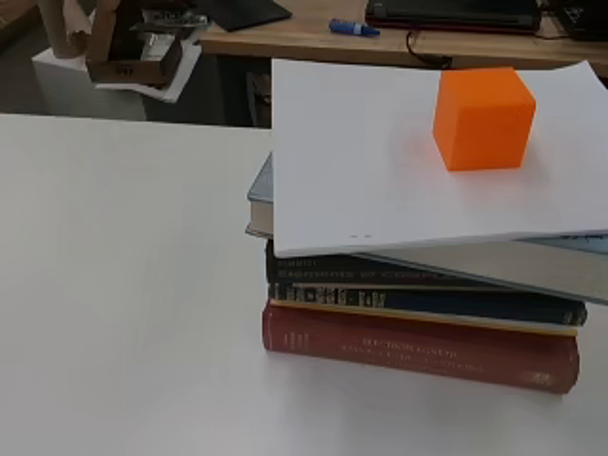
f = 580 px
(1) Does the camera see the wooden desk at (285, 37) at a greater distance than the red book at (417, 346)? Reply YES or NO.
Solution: YES
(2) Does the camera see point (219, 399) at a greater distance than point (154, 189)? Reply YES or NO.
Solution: NO
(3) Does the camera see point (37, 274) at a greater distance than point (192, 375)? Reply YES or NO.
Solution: YES
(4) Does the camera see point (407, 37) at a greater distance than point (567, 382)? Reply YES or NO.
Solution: YES
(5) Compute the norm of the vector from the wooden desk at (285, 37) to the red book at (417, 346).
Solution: 969 millimetres
